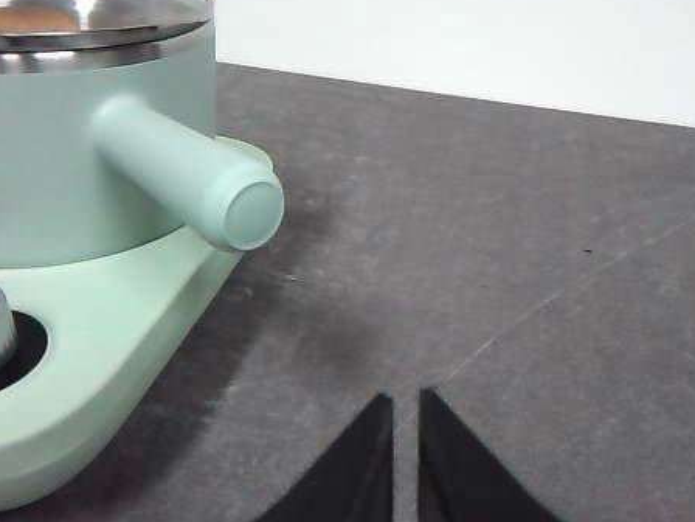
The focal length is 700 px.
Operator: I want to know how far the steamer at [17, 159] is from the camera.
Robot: 270 millimeters.
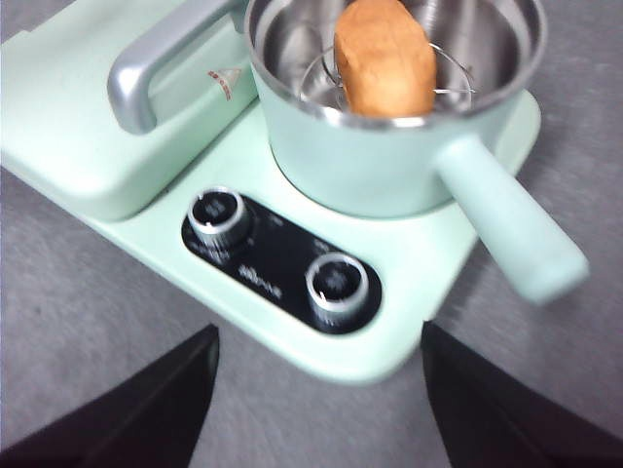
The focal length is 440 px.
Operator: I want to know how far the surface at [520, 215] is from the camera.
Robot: 195 millimeters.
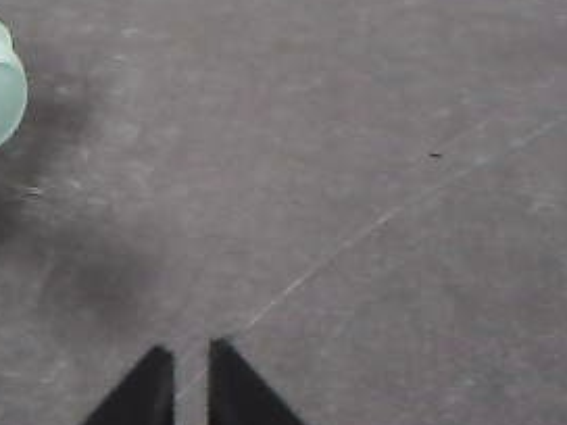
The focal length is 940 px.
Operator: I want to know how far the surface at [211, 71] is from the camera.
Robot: 518 millimeters.
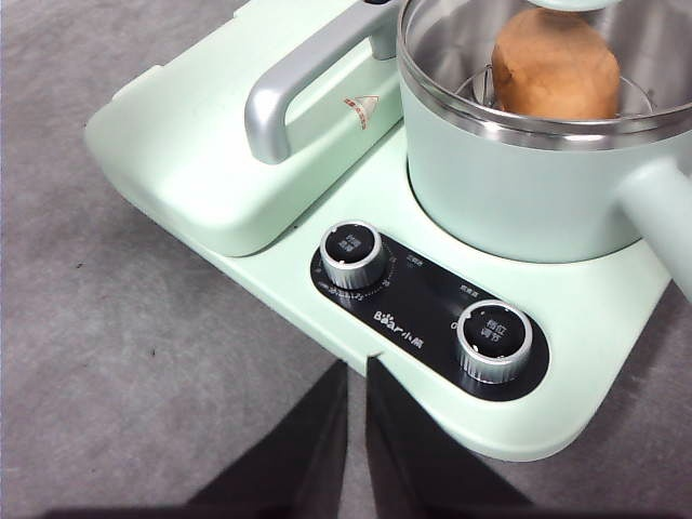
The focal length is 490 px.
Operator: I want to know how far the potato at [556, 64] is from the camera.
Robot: 219 millimeters.
